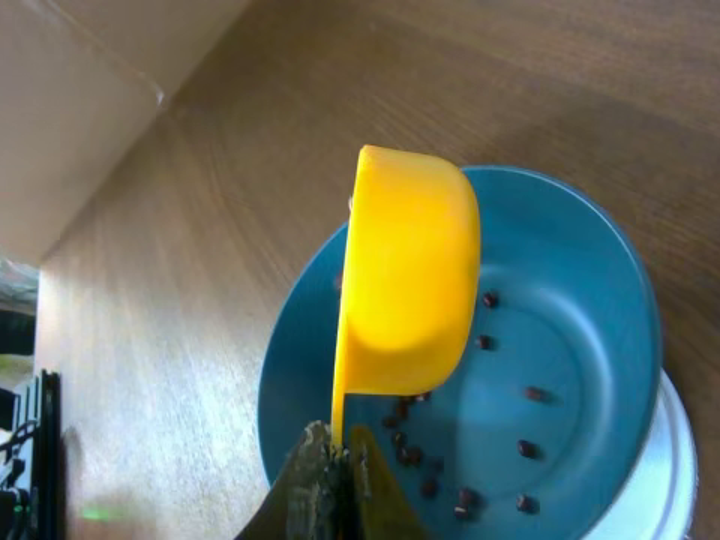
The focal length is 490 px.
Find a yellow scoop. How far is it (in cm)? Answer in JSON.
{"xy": [413, 252], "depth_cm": 10.2}
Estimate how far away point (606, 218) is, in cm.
16.4
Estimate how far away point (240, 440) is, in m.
0.372
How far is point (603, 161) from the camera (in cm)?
29.0
